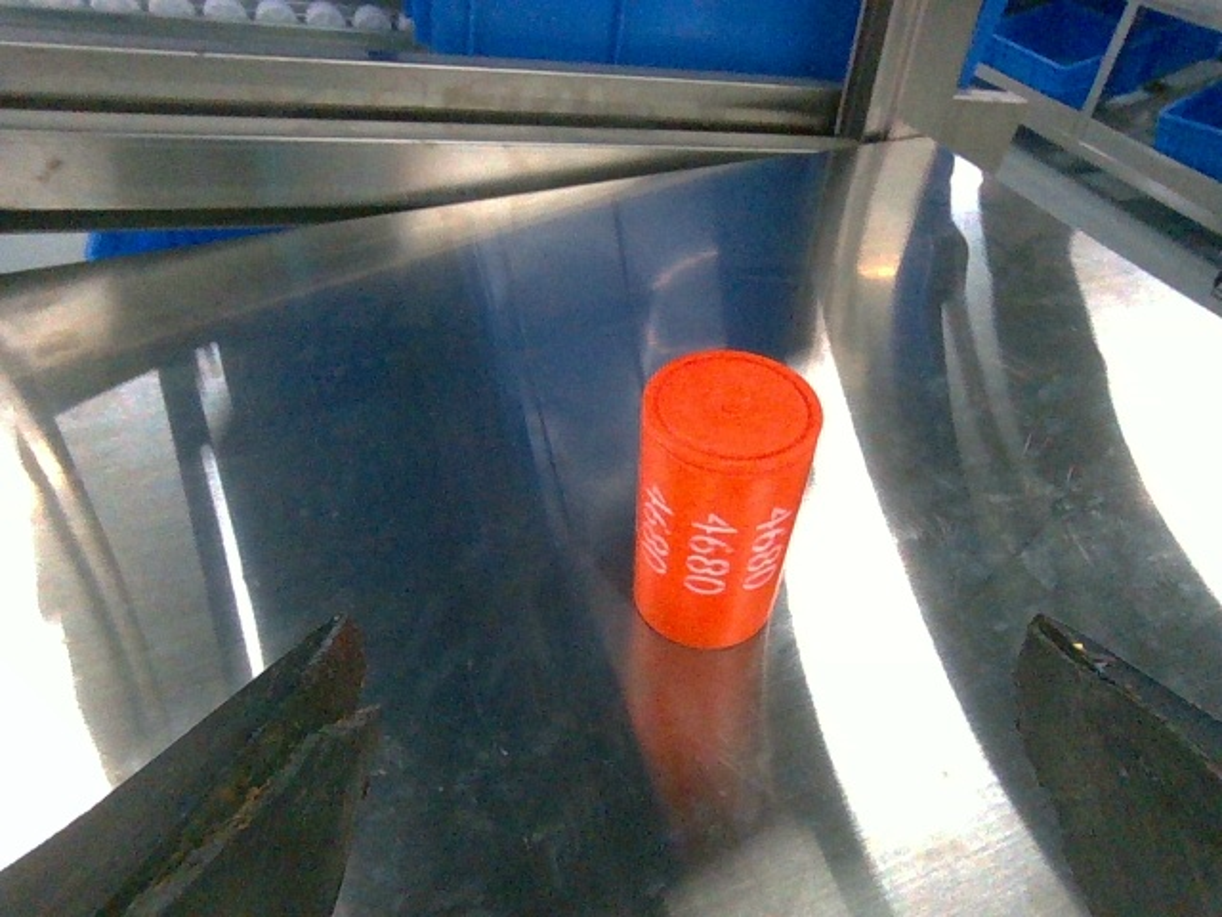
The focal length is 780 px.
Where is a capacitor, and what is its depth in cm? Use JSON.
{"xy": [726, 503], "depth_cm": 20.1}
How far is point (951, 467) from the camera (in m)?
0.321
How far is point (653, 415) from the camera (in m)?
0.204
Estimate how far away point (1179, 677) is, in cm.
24.9
